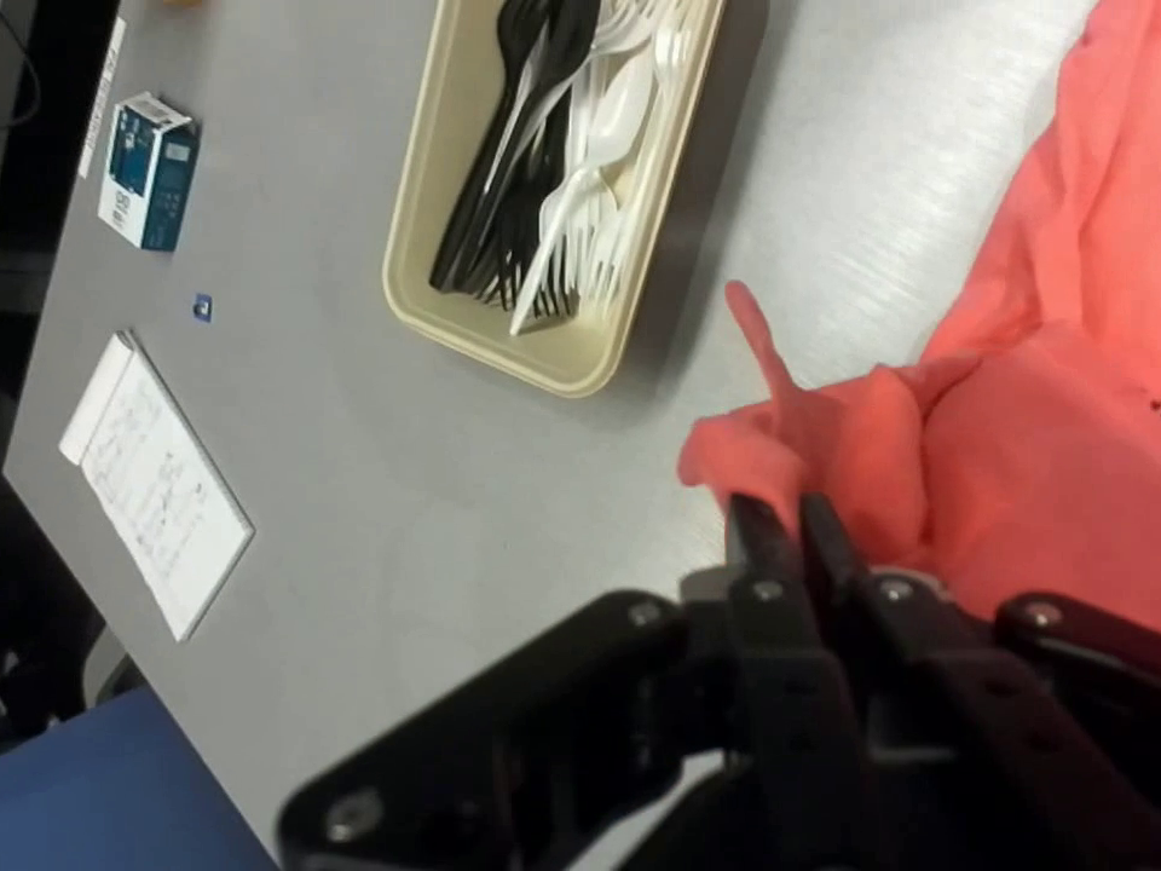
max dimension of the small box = 10.3 centimetres.
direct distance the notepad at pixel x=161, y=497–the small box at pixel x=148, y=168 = 24.3 centimetres.
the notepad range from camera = 68.1 centimetres.
